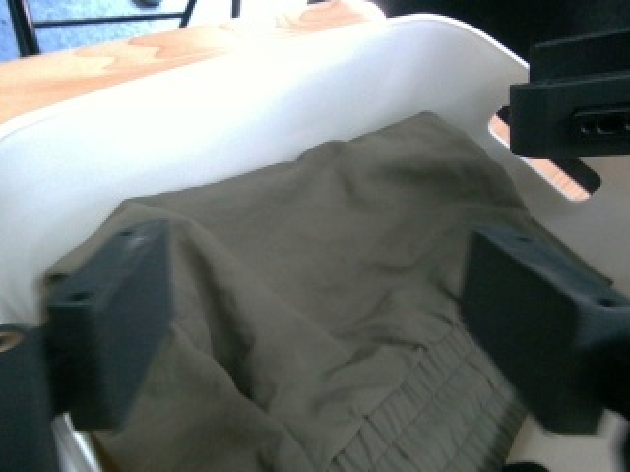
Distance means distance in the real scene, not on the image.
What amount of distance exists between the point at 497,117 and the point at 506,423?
177mm

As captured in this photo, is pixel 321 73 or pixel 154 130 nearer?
pixel 154 130

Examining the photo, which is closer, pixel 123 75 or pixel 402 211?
pixel 402 211

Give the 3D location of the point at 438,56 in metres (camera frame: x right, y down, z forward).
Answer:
(0.074, -0.109, 0.265)

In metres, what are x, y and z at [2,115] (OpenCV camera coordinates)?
(-0.187, -0.073, 0.238)

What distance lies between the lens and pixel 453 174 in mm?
247

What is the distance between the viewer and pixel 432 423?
17.0cm

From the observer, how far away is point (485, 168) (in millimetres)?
247

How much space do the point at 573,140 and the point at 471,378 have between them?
0.109 m

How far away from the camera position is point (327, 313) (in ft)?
0.673

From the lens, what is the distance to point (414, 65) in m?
0.266

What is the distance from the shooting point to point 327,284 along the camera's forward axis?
214 millimetres

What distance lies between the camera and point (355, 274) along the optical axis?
0.221 m

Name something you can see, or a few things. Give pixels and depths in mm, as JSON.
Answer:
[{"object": "white tub", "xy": [186, 118], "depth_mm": 173}]

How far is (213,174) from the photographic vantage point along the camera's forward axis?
0.688ft

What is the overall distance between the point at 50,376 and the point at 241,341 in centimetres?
9.2

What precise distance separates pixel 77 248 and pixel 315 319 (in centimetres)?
11.0

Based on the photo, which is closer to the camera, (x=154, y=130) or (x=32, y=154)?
(x=32, y=154)
